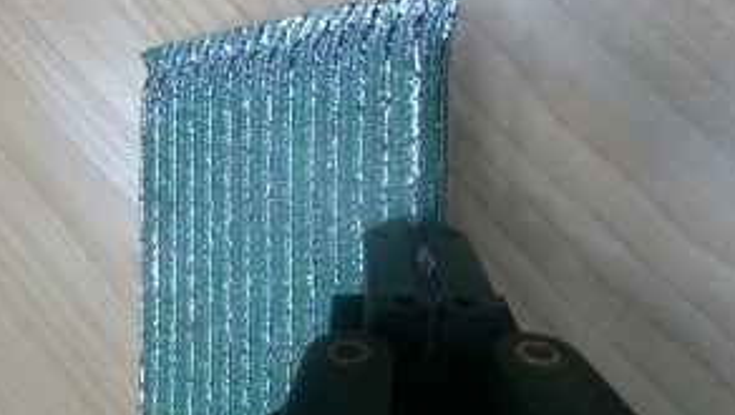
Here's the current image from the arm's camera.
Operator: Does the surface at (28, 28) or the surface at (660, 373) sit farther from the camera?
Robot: surface at (28, 28)
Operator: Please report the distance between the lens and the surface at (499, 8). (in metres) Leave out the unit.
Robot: 0.142
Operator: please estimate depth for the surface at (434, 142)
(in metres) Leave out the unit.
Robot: 0.119
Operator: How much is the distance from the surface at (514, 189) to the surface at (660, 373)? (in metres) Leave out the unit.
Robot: 0.056
